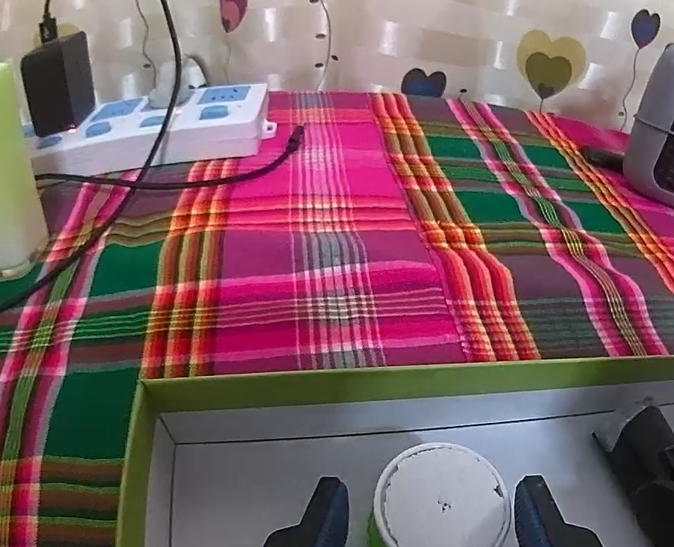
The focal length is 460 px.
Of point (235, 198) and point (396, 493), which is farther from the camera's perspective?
point (235, 198)

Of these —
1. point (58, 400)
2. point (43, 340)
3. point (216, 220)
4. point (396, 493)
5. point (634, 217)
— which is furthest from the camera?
point (634, 217)

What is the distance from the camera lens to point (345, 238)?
0.729 ft

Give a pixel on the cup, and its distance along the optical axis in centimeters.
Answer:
(440, 521), 9.3 centimeters

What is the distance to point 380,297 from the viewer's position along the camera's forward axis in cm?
19.3

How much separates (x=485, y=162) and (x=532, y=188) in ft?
0.127

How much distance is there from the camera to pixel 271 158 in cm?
28.5

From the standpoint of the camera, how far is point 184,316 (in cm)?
18.2

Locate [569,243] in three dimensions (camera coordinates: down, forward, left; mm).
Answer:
(-21, 232, -126)

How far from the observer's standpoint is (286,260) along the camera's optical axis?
20.7 centimetres

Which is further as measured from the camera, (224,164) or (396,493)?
(224,164)

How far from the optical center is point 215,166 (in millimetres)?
274

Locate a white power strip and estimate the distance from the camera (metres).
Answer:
[154, 125], 0.270 metres

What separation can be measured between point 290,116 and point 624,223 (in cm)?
24.7

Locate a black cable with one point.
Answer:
(169, 185)

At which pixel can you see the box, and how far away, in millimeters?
(431, 383), 127 millimeters

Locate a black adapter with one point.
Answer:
(57, 81)

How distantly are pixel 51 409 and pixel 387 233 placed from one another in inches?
6.72

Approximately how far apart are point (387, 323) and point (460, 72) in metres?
0.323

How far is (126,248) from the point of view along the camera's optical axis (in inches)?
8.48

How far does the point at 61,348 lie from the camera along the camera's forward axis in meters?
0.169

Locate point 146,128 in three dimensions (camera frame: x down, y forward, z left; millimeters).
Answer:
(-97, 268, 124)
